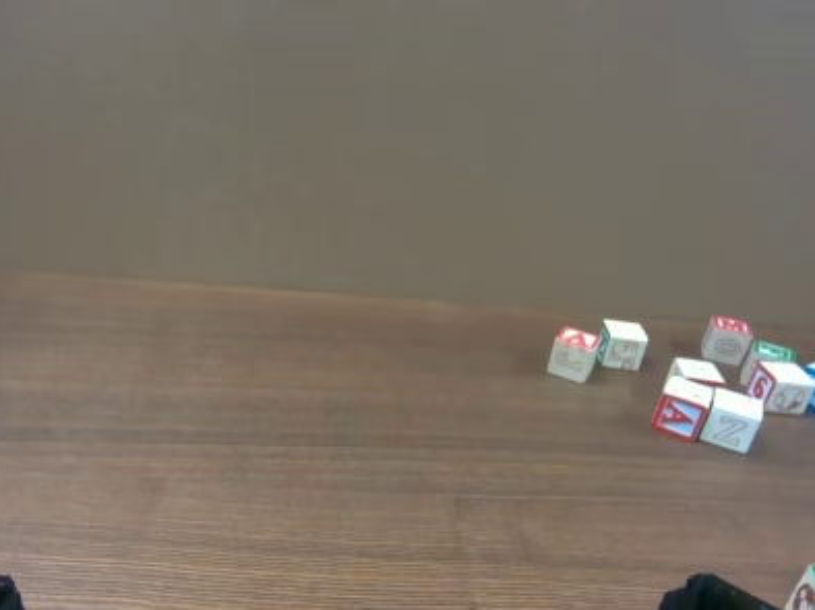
I'd like to know the width of the red-faced cube near (687,395). Give it in meters. Return JSON.
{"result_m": 0.031}
Could you estimate how far the red-faced cube near (687,395) is from the camera in meters? Return JSON.
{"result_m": 0.449}
